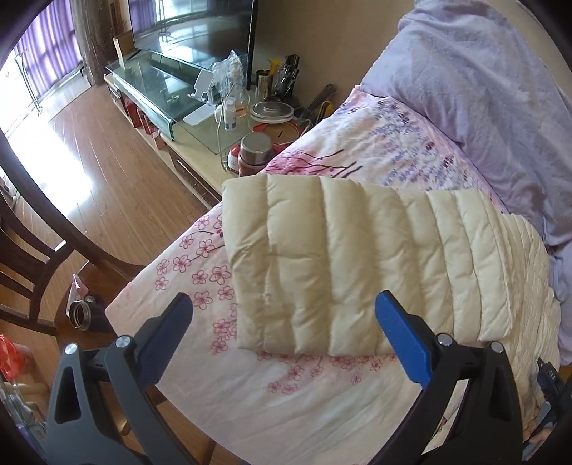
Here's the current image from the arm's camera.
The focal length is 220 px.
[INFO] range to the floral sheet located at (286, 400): 126 millimetres
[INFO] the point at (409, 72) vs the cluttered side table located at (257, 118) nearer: The point at (409, 72)
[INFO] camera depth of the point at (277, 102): 628 millimetres
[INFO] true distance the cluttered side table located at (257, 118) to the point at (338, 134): 449 millimetres
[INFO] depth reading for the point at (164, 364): 70 millimetres
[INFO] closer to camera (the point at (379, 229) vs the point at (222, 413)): The point at (222, 413)
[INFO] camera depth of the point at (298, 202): 161 millimetres
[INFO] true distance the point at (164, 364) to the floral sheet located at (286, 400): 100 millimetres
